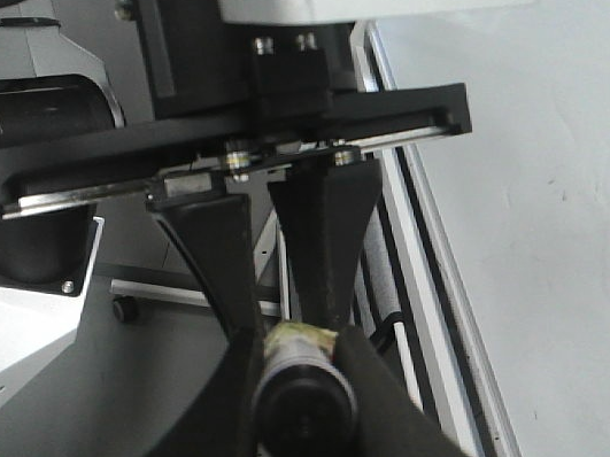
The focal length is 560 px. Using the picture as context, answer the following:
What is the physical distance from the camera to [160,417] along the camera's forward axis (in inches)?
43.10

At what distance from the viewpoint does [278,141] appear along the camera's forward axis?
0.528ft

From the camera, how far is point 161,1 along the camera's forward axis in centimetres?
14.3

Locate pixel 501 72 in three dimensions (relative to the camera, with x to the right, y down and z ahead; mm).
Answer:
(159, -126, 456)

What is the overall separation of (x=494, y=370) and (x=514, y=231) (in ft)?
0.33

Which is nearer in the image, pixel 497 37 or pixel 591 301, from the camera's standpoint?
pixel 591 301

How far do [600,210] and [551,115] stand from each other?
87 millimetres

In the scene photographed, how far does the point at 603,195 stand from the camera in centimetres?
33.6

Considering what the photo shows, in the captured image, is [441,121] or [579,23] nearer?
[441,121]

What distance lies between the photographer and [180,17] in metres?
0.14

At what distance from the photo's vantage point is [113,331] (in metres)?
1.18

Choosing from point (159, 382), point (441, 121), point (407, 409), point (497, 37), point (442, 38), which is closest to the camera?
point (407, 409)

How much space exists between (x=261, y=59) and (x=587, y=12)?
12.96 inches

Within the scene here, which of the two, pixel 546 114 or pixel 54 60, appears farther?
pixel 546 114

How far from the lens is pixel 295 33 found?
14.0 centimetres

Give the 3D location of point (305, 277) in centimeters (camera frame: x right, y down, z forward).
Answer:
(0.0, 1.7, 19.0)

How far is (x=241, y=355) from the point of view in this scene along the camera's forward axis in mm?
98

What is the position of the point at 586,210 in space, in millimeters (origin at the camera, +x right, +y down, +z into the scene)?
(172, -11, 346)

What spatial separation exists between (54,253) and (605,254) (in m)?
0.36

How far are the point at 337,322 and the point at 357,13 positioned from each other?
0.11 metres

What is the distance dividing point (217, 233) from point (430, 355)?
363 millimetres

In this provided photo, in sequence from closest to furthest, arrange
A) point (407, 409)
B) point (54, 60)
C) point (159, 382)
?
point (407, 409), point (54, 60), point (159, 382)

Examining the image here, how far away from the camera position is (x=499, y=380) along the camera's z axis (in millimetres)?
394
